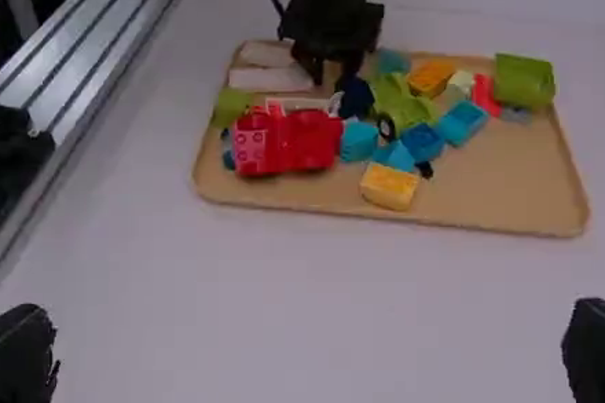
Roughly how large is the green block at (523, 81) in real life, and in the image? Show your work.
Real size ≈ 6.5 cm
Opposite edges: (494, 76), (555, 88)
Size in pixels = sqrt((555 - 494)^2 + (88 - 76)^2) = 62 px
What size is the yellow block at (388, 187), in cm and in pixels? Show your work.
Real size ≈ 4.9 cm
Opposite edges: (361, 179), (413, 195)
Size in pixels = sqrt((413 - 361)^2 + (195 - 179)^2) = 54 px
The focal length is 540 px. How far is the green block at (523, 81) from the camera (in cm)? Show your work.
Distance = focal length * real size / size in pixels = 540 * 6.5 / 62 = 56.6 cm
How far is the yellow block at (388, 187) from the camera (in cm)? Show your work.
Distance = focal length * real size / size in pixels = 540 * 4.9 / 54 = 49.0 cm
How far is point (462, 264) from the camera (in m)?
0.468
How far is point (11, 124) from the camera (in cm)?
50.3
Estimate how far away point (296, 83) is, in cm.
62.7
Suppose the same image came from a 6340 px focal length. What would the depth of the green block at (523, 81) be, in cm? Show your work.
Distance = focal length * real size / size in pixels = 6340 * 6.5 / 62 = 664.7 cm
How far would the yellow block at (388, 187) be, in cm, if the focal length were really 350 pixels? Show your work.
Distance = focal length * real size / size in pixels = 350 * 4.9 / 54 = 31.8 cm
